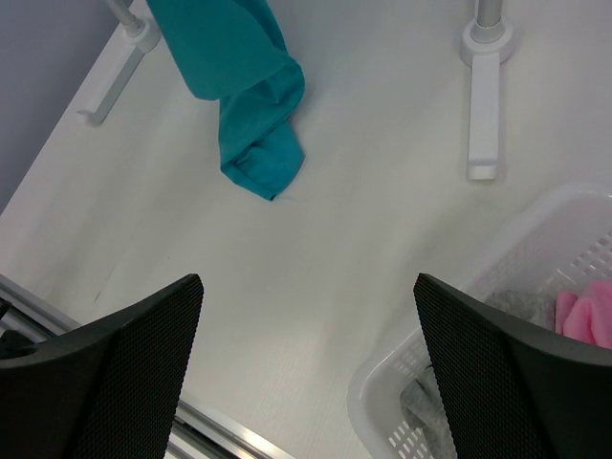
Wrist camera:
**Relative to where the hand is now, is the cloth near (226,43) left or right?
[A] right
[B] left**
B

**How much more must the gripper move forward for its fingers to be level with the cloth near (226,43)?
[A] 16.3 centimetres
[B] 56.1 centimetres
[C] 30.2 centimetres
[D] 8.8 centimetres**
C

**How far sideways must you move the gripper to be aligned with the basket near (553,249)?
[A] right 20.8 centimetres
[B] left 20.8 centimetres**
A

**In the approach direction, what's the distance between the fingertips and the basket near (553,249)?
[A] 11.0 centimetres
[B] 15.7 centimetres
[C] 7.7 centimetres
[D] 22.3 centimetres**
A

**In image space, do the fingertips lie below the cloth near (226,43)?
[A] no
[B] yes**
B

